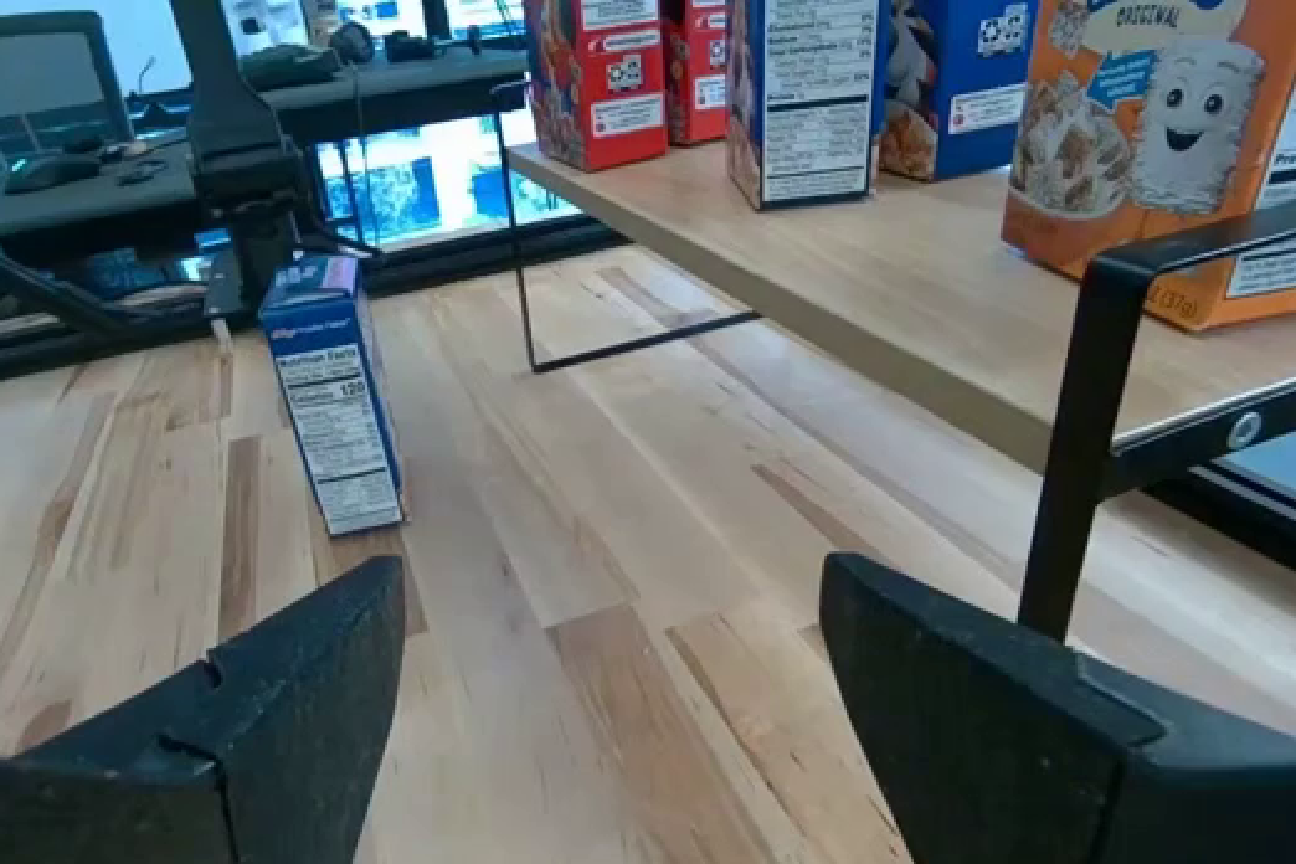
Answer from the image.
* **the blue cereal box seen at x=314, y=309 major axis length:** 13 cm
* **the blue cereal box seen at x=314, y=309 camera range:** 35 cm
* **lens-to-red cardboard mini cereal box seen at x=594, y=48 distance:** 36 cm
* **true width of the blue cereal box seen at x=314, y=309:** 4 cm
